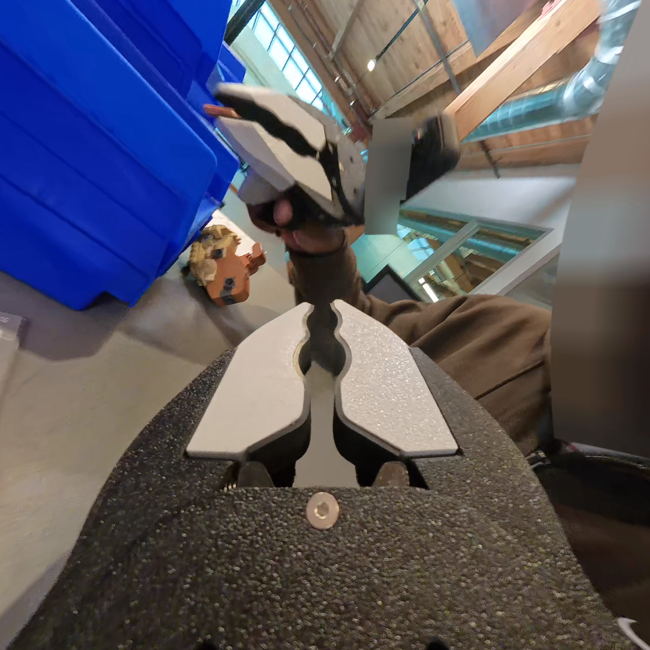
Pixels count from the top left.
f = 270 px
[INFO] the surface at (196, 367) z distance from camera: 219 mm
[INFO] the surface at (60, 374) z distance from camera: 138 mm
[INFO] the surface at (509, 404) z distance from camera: 276 mm
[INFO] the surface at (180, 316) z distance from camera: 249 mm
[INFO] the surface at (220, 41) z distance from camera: 268 mm
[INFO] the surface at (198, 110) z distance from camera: 337 mm
